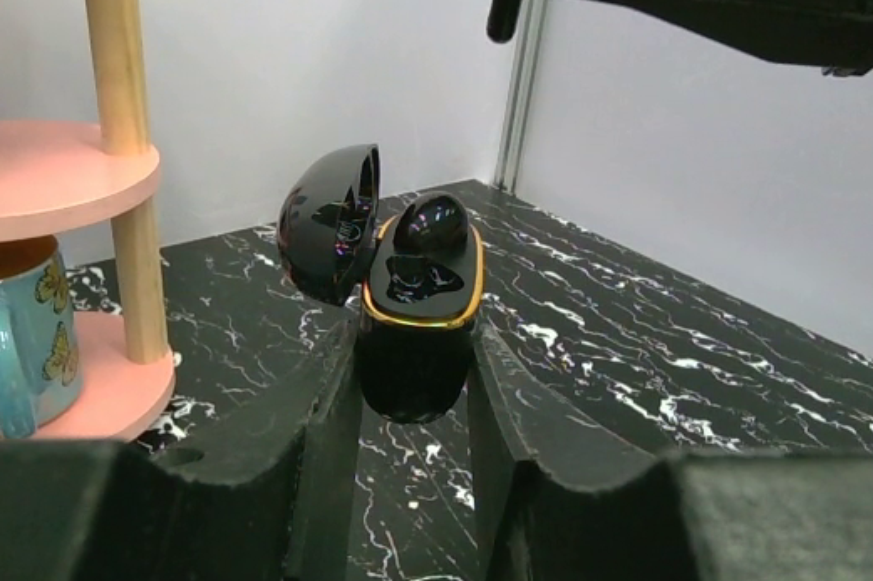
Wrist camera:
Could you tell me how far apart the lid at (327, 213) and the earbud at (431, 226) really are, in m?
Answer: 0.020 m
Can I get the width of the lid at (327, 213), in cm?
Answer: 1.7 cm
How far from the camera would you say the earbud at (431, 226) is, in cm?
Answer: 12.1 cm
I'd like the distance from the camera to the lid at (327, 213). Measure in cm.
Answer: 11.4 cm
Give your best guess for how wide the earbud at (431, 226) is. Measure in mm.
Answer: 13 mm
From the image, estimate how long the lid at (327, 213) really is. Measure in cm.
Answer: 2.8 cm
